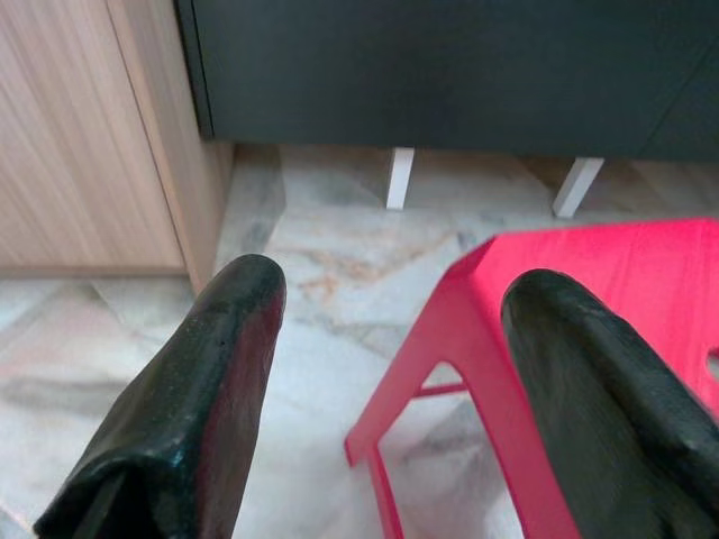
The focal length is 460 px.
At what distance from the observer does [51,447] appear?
24.43 inches

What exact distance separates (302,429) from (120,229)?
397 mm

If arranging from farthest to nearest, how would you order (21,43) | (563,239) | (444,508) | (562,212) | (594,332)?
(562,212) → (444,508) → (21,43) → (563,239) → (594,332)

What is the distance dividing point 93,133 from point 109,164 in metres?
0.04

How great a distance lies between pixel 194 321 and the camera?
2.81 inches

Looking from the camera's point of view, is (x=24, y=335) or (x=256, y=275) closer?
(x=256, y=275)

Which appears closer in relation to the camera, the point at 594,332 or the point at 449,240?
the point at 594,332

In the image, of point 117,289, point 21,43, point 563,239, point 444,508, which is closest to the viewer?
point 563,239

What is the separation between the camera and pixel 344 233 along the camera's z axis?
944 mm

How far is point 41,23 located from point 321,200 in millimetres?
610

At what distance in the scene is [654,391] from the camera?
0.06 metres

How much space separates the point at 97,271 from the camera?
2.436 ft

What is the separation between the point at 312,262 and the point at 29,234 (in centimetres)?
45.2

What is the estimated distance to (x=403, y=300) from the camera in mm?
845

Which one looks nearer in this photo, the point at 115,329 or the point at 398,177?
the point at 115,329

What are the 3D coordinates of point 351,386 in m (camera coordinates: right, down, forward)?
(-0.015, 0.180, 0.720)

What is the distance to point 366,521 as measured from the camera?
23.37 inches

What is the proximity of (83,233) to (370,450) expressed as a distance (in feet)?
1.68

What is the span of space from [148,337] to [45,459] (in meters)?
0.21

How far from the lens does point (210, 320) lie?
0.233 ft

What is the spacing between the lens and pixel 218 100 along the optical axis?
692 mm

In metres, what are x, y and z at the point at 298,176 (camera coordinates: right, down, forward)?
(-0.144, -0.225, 1.050)

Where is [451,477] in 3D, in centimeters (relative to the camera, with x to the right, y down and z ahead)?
(12.9, 28.9, 63.8)
